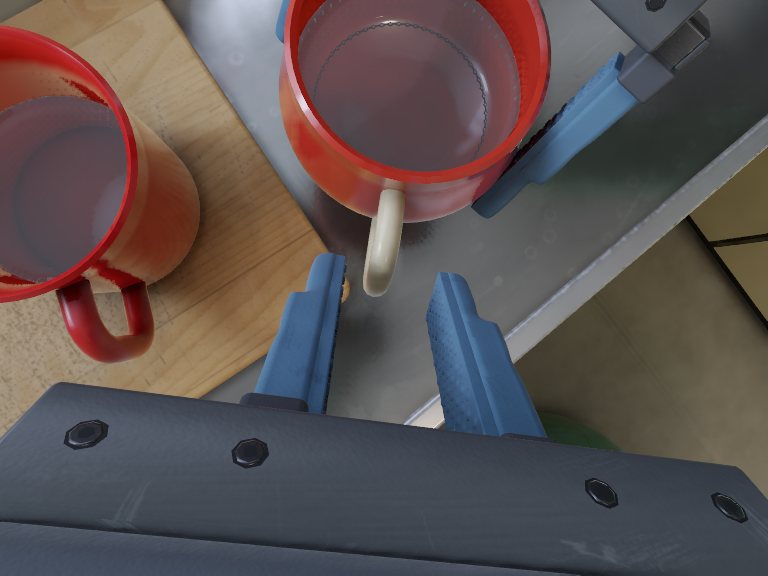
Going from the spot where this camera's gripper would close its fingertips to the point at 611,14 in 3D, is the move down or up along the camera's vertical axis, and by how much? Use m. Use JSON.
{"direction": "up", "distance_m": 0.075}

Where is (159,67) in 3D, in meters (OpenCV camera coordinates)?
(-0.137, -0.134, 0.258)

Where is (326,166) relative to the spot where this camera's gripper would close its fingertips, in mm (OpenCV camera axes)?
(-23, -45, 5)

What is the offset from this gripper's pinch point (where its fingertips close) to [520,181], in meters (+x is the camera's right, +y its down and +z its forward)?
(0.054, -0.043, 0.020)

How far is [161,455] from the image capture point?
0.054 meters

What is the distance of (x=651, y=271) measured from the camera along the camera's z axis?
1176 millimetres

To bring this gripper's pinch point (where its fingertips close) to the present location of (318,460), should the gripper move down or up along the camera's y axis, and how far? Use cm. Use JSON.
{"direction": "down", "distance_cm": 2.4}

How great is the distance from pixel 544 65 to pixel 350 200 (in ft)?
0.276

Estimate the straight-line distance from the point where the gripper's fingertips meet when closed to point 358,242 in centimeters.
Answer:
14.3

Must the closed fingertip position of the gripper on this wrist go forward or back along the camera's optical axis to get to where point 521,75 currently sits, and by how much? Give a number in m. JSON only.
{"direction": "forward", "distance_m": 0.020}

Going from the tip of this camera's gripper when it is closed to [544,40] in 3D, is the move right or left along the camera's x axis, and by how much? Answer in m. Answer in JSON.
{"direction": "right", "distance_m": 0.055}

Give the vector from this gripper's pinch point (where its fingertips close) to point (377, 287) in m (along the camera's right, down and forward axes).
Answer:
(-0.004, 0.000, 0.003)

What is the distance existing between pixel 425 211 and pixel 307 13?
0.082m

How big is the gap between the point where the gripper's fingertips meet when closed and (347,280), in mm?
120

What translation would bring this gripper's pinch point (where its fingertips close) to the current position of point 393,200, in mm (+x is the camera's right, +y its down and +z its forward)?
(2, -31, -2)

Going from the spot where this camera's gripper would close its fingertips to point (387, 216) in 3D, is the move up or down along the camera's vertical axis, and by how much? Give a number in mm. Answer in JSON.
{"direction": "up", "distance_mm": 25}

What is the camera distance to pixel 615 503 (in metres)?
0.061

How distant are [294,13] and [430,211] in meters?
0.083

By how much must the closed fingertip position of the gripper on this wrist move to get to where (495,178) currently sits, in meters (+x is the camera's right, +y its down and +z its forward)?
(0.044, -0.044, 0.020)

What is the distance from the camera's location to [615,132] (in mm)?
312
